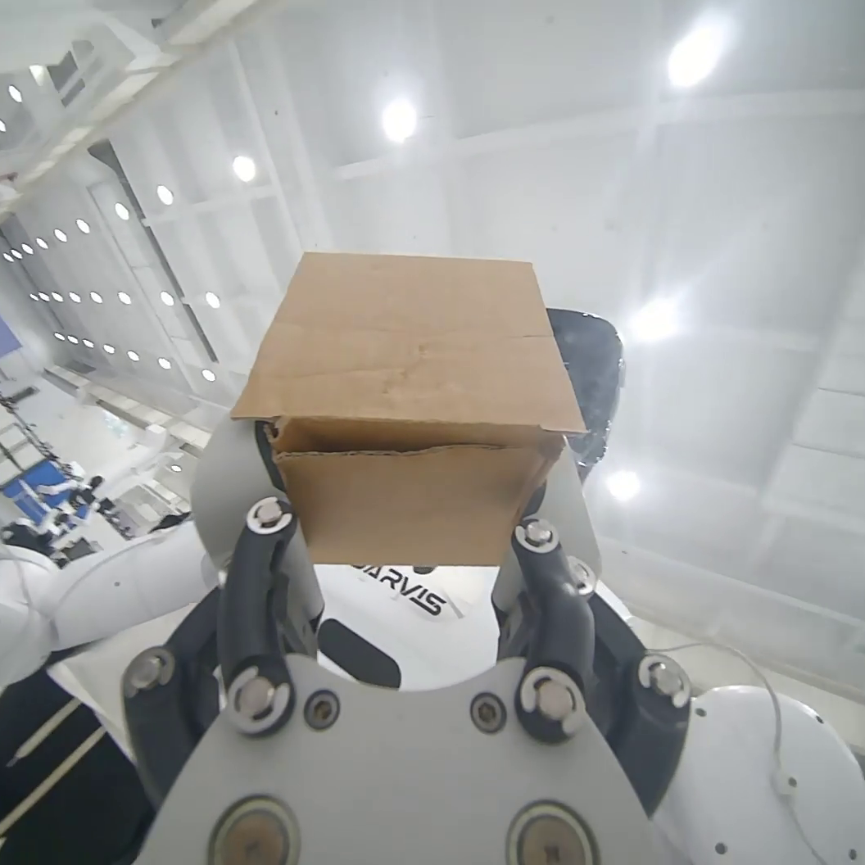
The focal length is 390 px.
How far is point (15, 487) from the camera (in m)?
5.007
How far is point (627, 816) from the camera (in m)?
0.047
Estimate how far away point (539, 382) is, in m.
0.101
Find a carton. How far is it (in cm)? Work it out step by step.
Pixel: (405, 435)
Endpoints: (235, 406), (581, 416)
Size in the image = √((581 − 235)² + (416 − 406)²) = 346 px
Physical size ≈ 8.5 cm
Depth = focal length × physical size ÷ size in the image = 390 × 8.5 ÷ 346 = 9.6 cm
